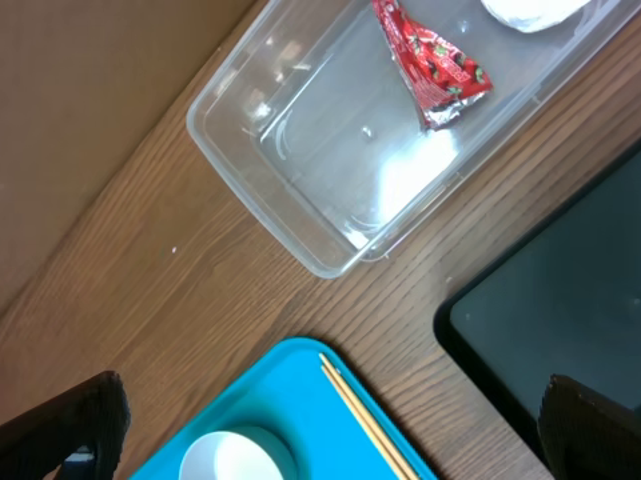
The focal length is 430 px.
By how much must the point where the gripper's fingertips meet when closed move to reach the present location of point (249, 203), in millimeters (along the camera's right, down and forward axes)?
(-59, -64, 252)

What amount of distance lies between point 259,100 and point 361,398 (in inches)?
11.84

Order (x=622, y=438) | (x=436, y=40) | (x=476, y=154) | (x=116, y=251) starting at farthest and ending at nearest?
(x=116, y=251) → (x=436, y=40) → (x=476, y=154) → (x=622, y=438)

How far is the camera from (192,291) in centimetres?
48.4

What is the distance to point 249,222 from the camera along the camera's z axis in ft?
1.504

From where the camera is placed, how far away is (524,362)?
36.8 centimetres

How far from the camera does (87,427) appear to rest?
82 mm

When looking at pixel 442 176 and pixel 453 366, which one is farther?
pixel 453 366

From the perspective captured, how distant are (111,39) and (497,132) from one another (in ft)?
1.090

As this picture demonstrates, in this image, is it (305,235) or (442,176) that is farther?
(305,235)

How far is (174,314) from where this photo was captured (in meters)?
0.494

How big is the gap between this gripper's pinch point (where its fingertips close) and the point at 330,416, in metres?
0.363

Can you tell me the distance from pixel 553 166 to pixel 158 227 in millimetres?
409

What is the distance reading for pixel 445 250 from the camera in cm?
39.1

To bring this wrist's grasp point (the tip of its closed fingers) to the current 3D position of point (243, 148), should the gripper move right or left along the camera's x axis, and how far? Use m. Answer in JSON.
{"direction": "left", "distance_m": 0.077}

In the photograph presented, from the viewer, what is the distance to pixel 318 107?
1.403 ft

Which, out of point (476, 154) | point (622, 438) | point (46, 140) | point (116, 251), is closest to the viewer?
point (622, 438)

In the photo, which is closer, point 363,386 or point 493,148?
point 493,148

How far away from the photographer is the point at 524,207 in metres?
0.368

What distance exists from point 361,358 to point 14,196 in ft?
1.242

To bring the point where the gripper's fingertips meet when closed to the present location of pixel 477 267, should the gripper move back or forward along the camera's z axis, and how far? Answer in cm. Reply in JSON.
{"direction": "forward", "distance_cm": 28.7}

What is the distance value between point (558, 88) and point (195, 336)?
430mm

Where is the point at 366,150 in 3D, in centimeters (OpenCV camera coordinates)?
(4.4, -8.6, 41.3)

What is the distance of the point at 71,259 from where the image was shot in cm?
54.3

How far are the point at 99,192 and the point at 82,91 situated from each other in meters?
0.158

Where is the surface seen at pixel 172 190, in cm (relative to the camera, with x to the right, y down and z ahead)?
(-16.5, -5.6, 49.0)

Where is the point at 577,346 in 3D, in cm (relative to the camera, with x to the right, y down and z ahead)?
(21.5, 8.9, 35.4)
